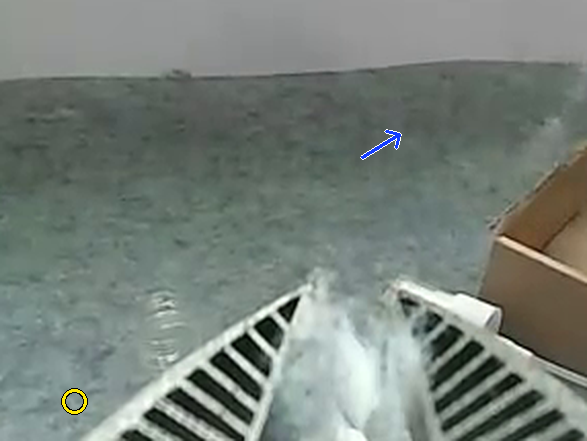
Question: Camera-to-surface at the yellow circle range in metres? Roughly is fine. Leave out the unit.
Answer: 0.30

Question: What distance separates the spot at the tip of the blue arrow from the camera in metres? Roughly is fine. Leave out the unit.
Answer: 0.49

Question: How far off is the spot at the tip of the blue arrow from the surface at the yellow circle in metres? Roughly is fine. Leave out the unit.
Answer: 0.25

